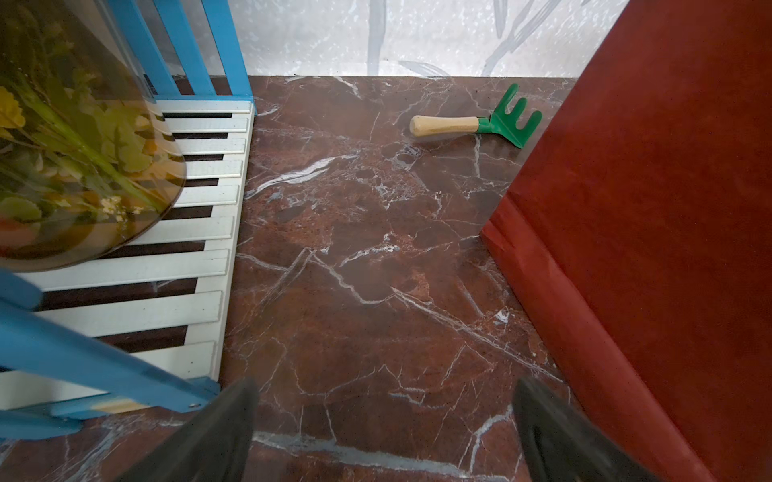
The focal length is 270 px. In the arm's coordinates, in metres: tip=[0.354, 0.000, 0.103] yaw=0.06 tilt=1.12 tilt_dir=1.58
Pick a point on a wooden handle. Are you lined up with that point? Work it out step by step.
Wooden handle: pixel (424, 126)
Going straight down, the gripper lands at: (369, 420)
Error right in the image ≈ 0.054 m
Error up in the image ≈ 0.268 m
Image right, in the arm's axes = (cos(yaw), sin(yaw)) = (cos(0.06), sin(0.06)) = (0.998, 0.060)
Image up, in the arm's axes = (-sin(yaw), cos(yaw)) = (-0.060, 0.998)
Move = error right * image right + error up * image up = 0.054 * (0.998, 0.060) + 0.268 * (-0.060, 0.998) = (0.038, 0.271) m
Goal = tip + move = (0.354, 0.000) + (0.038, 0.271) = (0.392, 0.271) m
Distance to move = sqrt(0.038^2 + 0.271^2) = 0.274 m
Lined up (within 0.02 m)? 0.274 >= 0.02, so no
